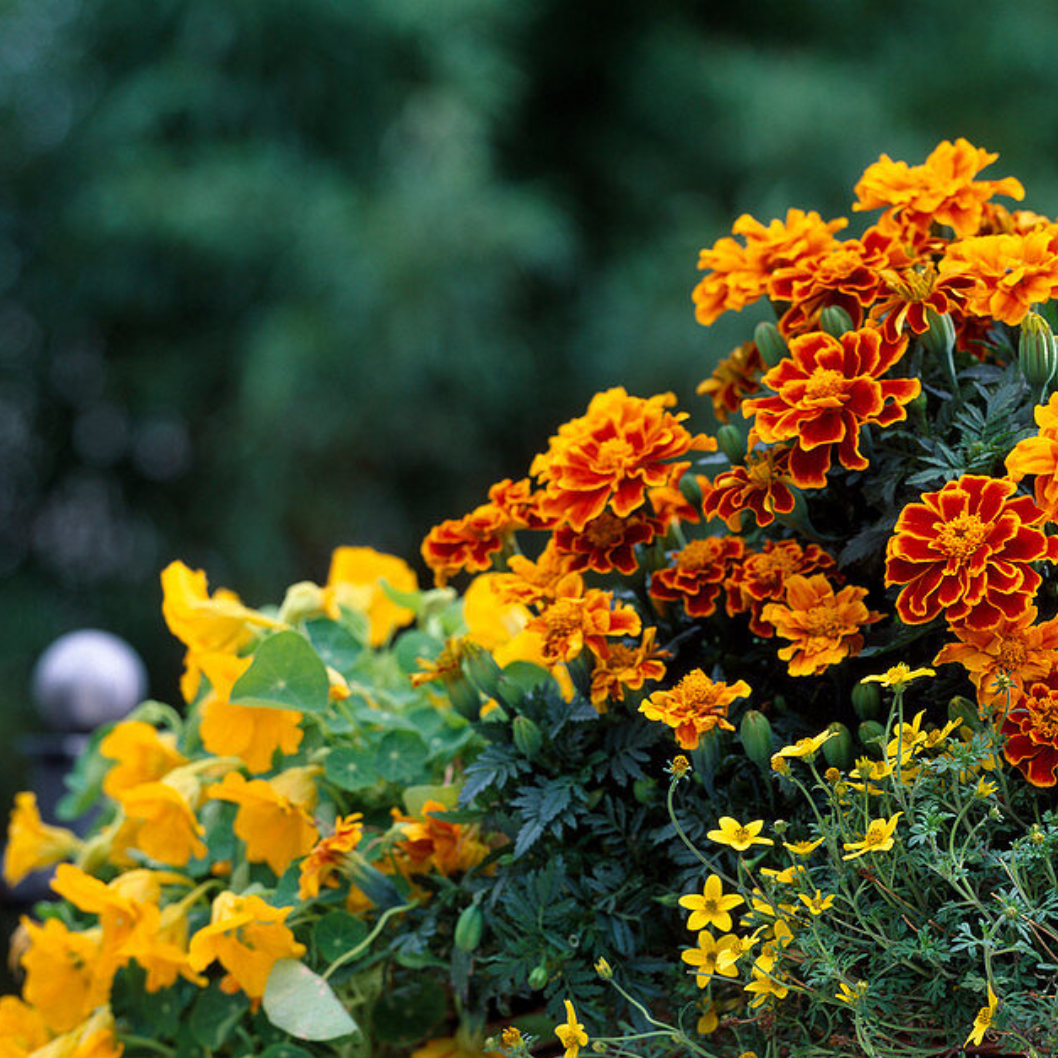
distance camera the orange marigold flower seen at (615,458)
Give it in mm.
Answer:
Its depth is about 985 millimeters.
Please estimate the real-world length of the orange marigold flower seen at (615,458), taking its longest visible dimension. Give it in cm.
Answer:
I'd put the orange marigold flower seen at (615,458) at 6.8 centimeters.
